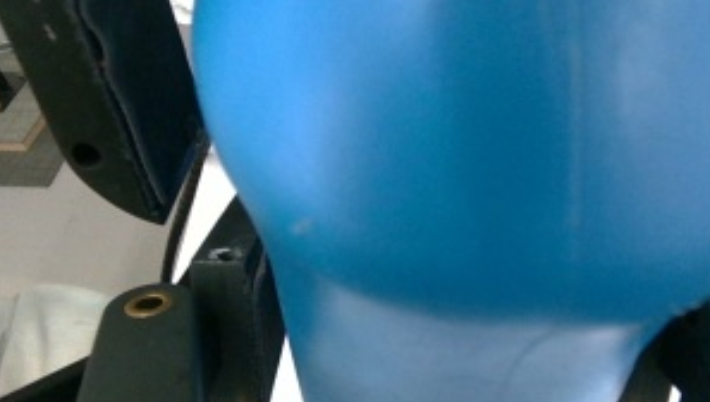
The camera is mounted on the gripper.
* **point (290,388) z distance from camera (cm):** 28.3
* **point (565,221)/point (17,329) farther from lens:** point (17,329)
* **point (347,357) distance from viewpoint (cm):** 6.5
